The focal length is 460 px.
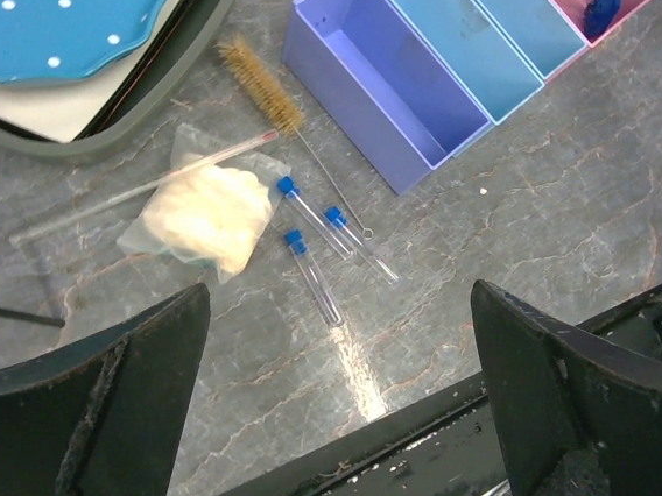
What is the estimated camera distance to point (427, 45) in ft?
1.193

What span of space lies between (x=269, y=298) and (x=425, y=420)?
0.162 metres

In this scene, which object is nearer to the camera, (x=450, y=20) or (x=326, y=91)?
(x=326, y=91)

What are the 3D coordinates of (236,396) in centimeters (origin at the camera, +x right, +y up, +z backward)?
(-7.0, -10.9, -34.0)

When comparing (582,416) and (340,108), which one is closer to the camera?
(582,416)

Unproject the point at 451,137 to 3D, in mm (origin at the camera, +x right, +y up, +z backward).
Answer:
(109, 100, -408)

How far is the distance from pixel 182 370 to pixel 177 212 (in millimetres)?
220

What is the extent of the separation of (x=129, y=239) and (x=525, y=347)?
283 millimetres

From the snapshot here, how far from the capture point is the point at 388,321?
381 millimetres

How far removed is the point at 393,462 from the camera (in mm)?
356

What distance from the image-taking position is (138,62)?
0.345m

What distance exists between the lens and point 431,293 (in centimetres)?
39.6

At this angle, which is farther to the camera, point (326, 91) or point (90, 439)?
point (326, 91)

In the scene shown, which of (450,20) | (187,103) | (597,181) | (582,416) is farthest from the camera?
(597,181)

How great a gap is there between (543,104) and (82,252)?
46.1 centimetres

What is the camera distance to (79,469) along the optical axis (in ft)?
0.260

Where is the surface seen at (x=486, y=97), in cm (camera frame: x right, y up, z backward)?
(15.3, 14.8, -43.8)

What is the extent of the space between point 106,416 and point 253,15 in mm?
409

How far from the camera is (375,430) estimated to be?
362 mm

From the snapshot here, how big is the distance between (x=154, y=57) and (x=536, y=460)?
37.4 centimetres

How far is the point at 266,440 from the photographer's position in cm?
33.9

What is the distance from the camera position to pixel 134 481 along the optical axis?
99 millimetres

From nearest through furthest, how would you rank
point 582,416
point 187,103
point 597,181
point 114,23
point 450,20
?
1. point 582,416
2. point 114,23
3. point 187,103
4. point 450,20
5. point 597,181
